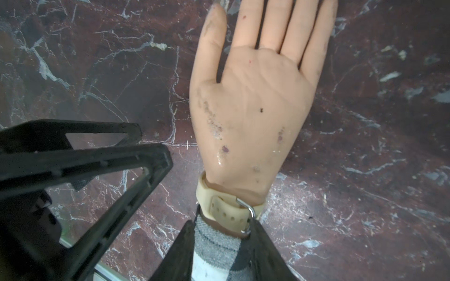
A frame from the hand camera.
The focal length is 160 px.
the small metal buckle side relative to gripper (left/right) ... Right
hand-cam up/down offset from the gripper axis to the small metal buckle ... 4 millimetres up
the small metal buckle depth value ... 108 millimetres
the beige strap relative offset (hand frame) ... 1 millimetre to the left; 0 millimetres up; 14 millimetres forward
